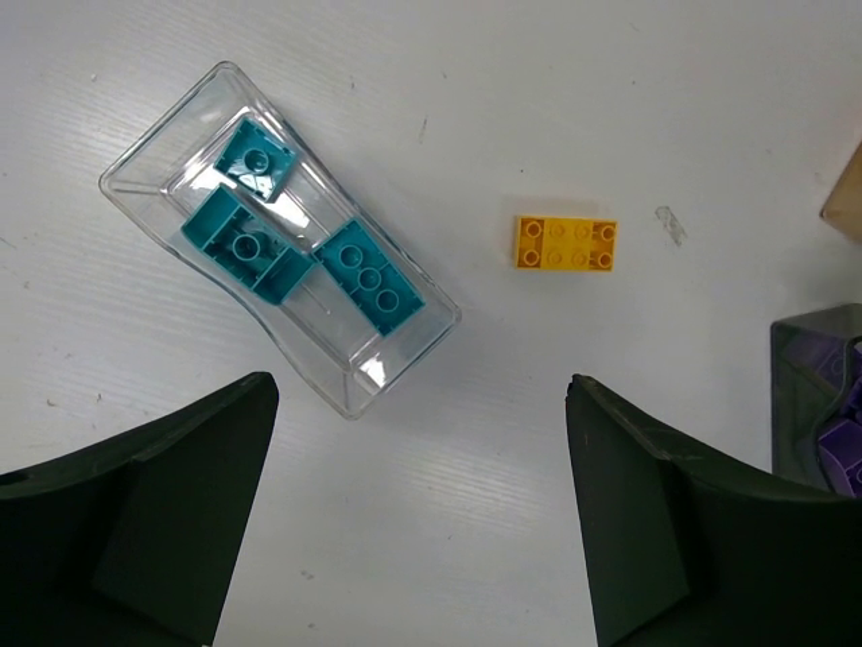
Query: What's the actual width across the yellow lego? Measure in cm. Reply in plain English.
Result: A grasp on the yellow lego requires a jaw opening of about 3.0 centimeters.
Query: Looking at this photo, what's the depth of the yellow lego? Measure in cm. Reply in plain English.
Result: The distance from the camera to the yellow lego is 31.4 centimeters.
Query: Actual length of the yellow lego, please. Measure in cm. Reply in plain English.
Result: Along its longest axis, the yellow lego measures 6.3 centimeters.
